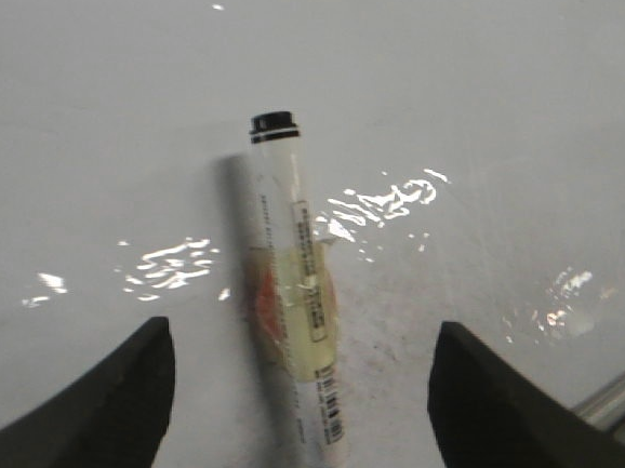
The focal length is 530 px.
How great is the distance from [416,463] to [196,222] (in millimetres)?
136

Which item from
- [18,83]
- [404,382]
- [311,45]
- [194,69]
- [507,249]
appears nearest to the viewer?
[18,83]

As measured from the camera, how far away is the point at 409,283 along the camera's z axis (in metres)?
0.227

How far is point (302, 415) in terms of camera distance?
0.571 ft

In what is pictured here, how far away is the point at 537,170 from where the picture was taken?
278 millimetres

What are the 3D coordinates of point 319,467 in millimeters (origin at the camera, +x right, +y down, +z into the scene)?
(2, 76, 179)

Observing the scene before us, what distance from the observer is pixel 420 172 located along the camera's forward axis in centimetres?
23.2

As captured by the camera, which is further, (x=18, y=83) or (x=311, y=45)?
(x=311, y=45)

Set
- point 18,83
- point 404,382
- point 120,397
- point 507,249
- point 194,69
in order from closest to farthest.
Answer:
point 120,397 → point 18,83 → point 194,69 → point 404,382 → point 507,249

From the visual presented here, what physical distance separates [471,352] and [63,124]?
12.7 centimetres

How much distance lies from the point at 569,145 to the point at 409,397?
0.554ft

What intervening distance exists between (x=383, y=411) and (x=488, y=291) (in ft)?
0.259

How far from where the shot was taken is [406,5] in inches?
9.05

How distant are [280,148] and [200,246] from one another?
4.4cm

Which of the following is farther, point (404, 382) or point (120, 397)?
point (404, 382)

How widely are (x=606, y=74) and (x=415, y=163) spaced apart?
0.552ft

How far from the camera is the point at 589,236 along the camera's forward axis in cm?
30.3

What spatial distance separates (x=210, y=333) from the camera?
0.178 metres

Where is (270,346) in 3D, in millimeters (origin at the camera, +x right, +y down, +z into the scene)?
(-15, 39, 190)

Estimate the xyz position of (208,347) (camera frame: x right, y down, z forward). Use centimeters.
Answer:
(-3.4, 3.7, 17.8)

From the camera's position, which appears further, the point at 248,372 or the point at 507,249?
the point at 507,249

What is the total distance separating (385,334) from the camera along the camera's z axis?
21.9 cm

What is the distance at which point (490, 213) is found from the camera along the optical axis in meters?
0.257
